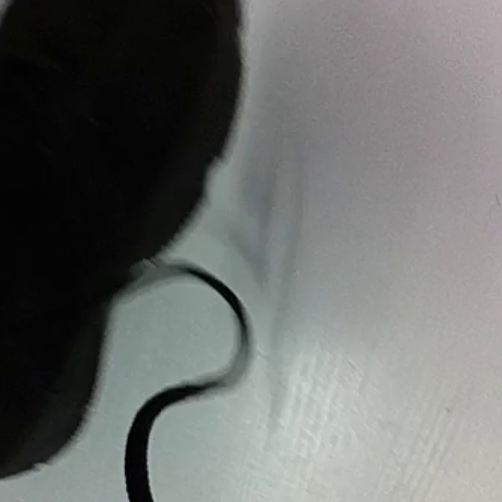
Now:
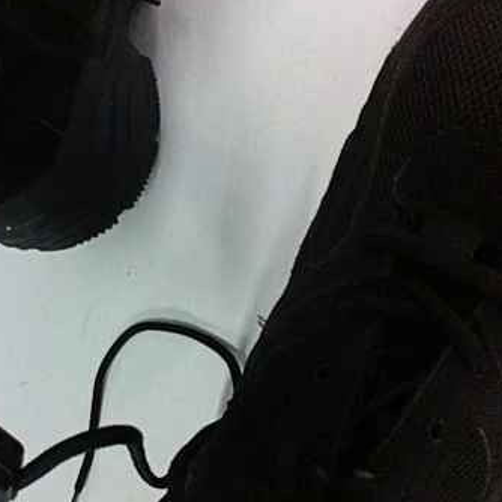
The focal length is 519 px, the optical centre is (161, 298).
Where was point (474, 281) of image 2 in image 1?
[36, 60]
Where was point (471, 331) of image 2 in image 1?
[33, 86]
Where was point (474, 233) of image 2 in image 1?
[44, 36]
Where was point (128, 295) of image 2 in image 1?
out of view
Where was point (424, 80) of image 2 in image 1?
out of view
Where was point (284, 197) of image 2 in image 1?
out of view
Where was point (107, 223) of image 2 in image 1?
out of view
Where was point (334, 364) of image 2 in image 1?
out of view
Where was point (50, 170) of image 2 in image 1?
out of view
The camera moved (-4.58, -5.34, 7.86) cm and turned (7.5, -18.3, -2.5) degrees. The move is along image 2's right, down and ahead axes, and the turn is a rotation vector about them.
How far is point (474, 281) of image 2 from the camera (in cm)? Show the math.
Match in image 1: (36, 60)
Lens distortion: too large to triangulate
Estimated depth ≈ 8.7 cm
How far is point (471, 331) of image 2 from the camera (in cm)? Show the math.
Match in image 1: (33, 86)
Lens distortion: too large to triangulate
Estimated depth ≈ 8.6 cm
